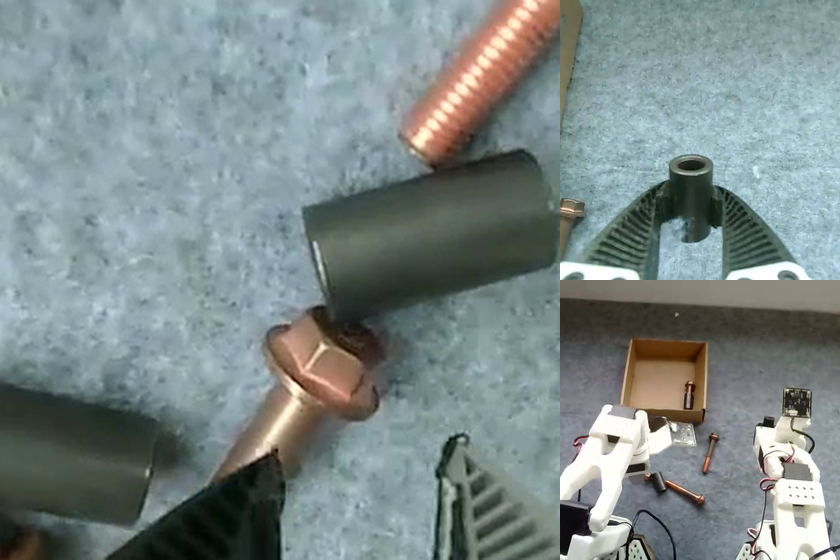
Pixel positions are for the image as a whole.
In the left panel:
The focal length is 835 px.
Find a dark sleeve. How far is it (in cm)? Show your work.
Position in the image: (432, 234)
Edges: (317, 269), (552, 202)
Size in the image = √((552 - 317)² + (269 - 202)²) = 244 px
Real size ≈ 3.4 cm
Distance from the camera = focal length × real size / size in the image = 835 × 3.4 / 244 = 11.6 cm
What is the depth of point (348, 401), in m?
0.124
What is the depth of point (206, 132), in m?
0.120
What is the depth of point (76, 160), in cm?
11.9
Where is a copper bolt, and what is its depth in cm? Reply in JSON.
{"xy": [316, 373], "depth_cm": 12.2}
